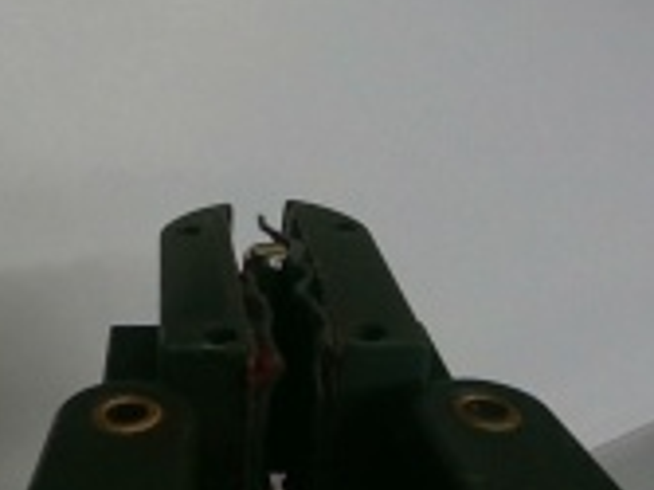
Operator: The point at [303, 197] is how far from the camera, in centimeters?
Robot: 19 centimeters
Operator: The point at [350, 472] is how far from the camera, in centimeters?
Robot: 8 centimeters
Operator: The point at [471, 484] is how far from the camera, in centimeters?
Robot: 7 centimeters
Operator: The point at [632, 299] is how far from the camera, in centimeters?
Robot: 23 centimeters
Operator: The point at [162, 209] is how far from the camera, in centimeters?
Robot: 16 centimeters
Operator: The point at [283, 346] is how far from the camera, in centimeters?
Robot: 9 centimeters
